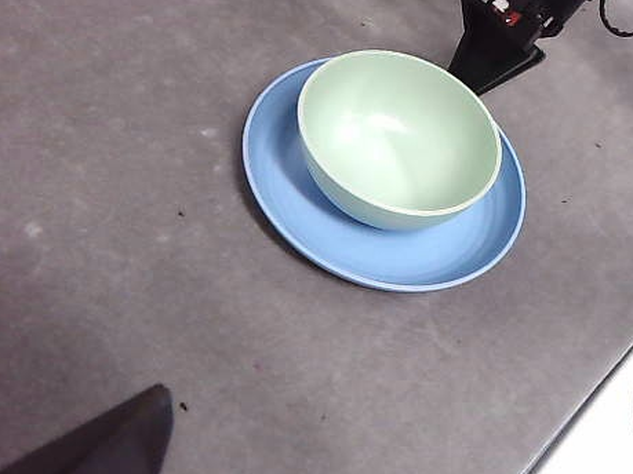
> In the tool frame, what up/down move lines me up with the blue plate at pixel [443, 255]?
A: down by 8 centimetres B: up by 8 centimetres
A
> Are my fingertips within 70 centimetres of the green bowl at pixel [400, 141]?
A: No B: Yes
B
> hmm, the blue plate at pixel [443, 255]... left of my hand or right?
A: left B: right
B
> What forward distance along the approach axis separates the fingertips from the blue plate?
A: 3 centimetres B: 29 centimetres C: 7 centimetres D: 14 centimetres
B
